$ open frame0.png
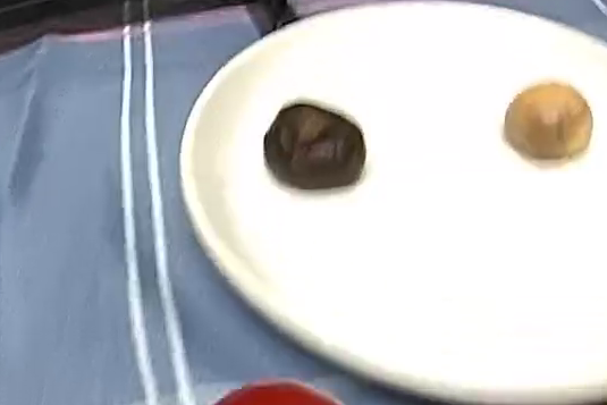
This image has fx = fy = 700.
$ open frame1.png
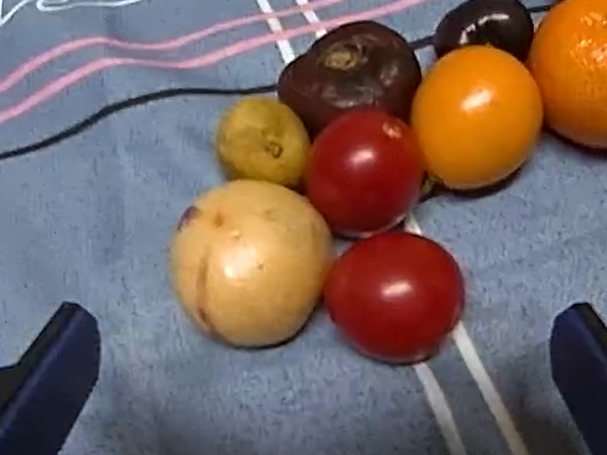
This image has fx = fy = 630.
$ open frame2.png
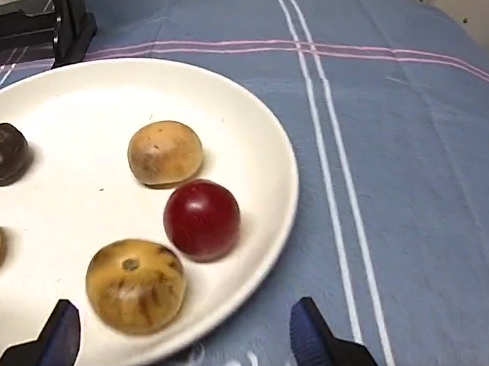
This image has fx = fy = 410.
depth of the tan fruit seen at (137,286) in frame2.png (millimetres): 166
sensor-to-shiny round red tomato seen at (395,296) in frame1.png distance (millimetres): 131
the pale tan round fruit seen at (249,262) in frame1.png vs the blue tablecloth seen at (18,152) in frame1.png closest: pale tan round fruit
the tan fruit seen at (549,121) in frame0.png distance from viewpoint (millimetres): 307
